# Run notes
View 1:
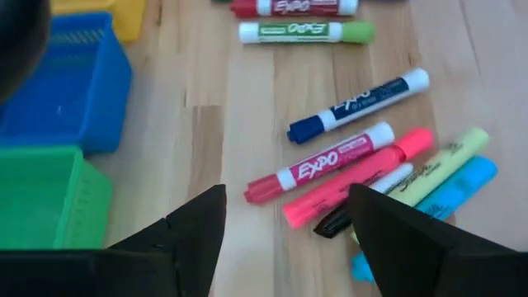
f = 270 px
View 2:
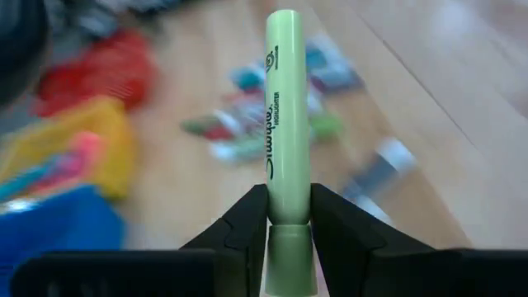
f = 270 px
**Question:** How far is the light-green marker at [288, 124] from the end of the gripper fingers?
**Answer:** around 3.0 cm

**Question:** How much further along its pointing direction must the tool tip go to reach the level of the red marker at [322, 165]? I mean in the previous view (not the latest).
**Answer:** around 8.5 cm

